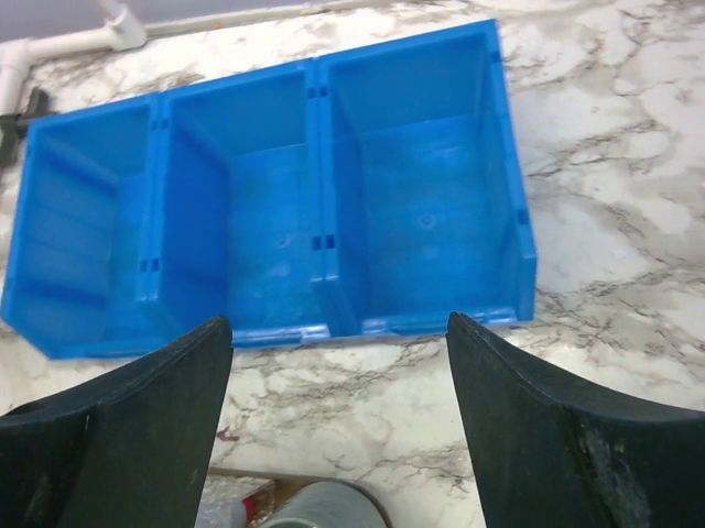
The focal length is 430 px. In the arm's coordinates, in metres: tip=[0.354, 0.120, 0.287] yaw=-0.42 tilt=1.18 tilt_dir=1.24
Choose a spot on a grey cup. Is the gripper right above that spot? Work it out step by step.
Grey cup: pixel (320, 508)
Going straight down, the gripper lands at: (414, 371)
Offset right in the image: about -0.063 m
Offset up in the image: about -0.098 m
Image right, in the arm's axes = (cos(yaw), sin(yaw)) = (cos(-0.42), sin(-0.42)) = (0.913, -0.408)
Image up, in the arm's axes = (-sin(yaw), cos(yaw)) = (0.408, 0.913)
Move = offset right * image right + offset up * image up = -0.063 * (0.913, -0.408) + (-0.098) * (0.408, 0.913) = (-0.098, -0.064) m
Goal = tip + move = (0.354, 0.120) + (-0.098, -0.064) = (0.256, 0.056) m
Length of the move = sqrt((-0.098)^2 + (-0.064)^2) = 0.117 m
Lined up (within 0.02 m)? 0.117 >= 0.02, so no
